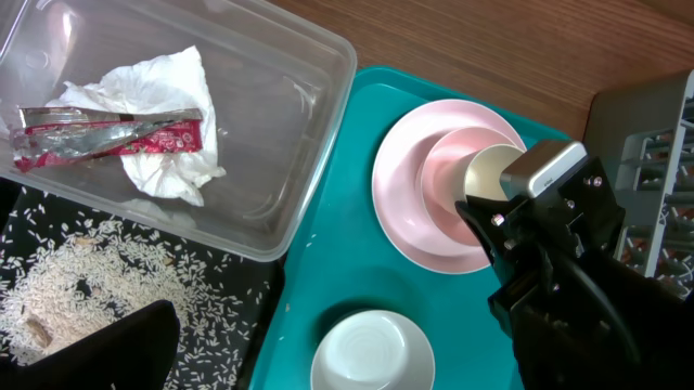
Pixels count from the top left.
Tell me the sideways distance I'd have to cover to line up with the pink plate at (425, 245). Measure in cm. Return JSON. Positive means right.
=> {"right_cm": 8.3}
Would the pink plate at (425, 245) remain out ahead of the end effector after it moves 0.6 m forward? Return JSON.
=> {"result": false}
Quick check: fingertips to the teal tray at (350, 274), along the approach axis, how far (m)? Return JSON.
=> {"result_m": 0.231}
